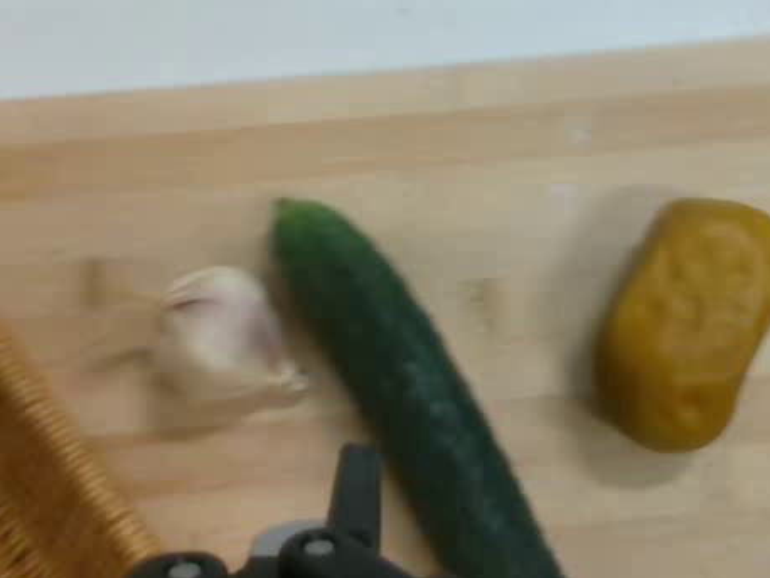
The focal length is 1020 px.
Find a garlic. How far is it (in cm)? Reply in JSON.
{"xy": [218, 337], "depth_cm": 36.9}
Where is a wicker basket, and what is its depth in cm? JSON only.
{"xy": [16, 543], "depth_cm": 37.5}
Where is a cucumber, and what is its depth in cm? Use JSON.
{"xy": [383, 342], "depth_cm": 37.0}
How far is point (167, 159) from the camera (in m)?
0.43
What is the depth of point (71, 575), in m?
0.36
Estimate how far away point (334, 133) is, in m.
0.43
